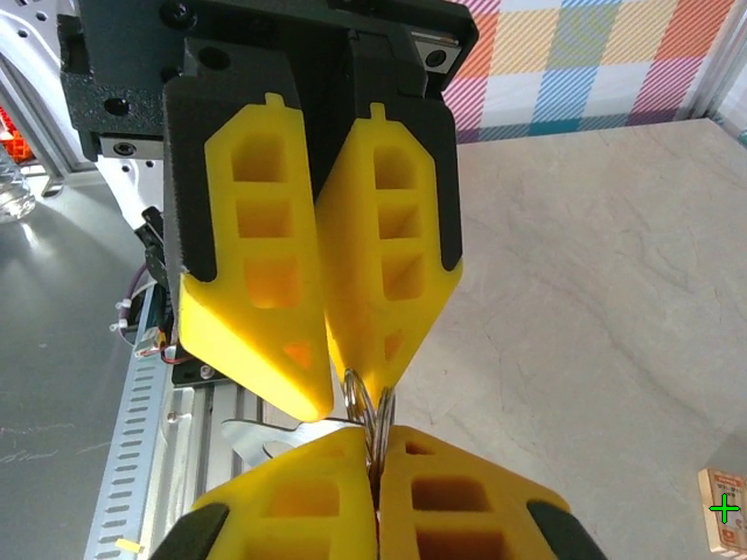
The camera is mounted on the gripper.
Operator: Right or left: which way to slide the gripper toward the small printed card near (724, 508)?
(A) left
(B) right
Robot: B
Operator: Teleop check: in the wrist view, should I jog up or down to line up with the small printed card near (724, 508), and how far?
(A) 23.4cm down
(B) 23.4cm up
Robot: A
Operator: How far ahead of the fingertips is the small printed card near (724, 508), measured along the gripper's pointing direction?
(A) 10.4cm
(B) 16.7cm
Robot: B
